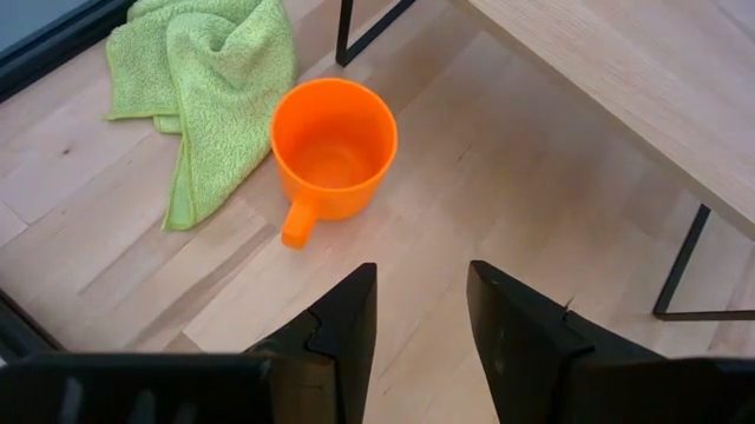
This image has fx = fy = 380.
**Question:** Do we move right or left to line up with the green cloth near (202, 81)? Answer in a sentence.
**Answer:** To bring the tool in line with the green cloth near (202, 81), nudge it left.

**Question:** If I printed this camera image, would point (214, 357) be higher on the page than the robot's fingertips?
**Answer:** No.

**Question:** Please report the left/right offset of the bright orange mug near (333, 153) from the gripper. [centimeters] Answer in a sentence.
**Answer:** The left/right displacement of the bright orange mug near (333, 153) relative to the tool tip is 5.4 cm left.

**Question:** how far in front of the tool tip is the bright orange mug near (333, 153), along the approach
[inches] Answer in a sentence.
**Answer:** Depth-wise, along the approach, the bright orange mug near (333, 153) lies in front of the fingers by 9.6 in.

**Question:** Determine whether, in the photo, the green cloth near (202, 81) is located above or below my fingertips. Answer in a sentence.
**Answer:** In the photo, the green cloth near (202, 81) is above the fingertips.

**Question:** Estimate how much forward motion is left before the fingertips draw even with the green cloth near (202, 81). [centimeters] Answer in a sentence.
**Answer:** To be level with the green cloth near (202, 81), the gripper must still advance 23.8 cm.

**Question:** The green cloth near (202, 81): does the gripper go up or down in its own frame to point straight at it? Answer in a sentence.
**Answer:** For pointing at the green cloth near (202, 81), the required vertical shift in the tool frame is up.

